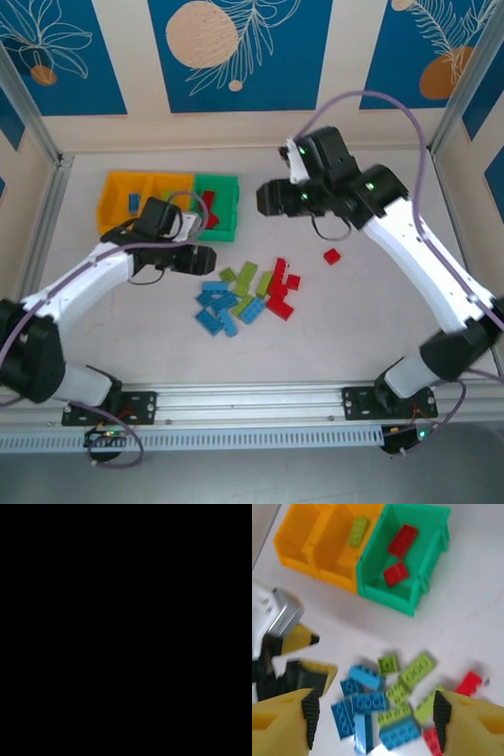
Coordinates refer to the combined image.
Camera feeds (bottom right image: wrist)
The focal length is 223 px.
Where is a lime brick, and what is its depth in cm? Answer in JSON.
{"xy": [359, 531], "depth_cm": 48.0}
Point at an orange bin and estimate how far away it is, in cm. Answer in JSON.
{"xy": [326, 564], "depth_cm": 49.0}
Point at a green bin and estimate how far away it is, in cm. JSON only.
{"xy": [417, 597], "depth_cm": 36.8}
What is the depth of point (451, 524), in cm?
42.7
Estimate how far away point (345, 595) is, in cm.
48.6
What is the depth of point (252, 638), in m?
0.25
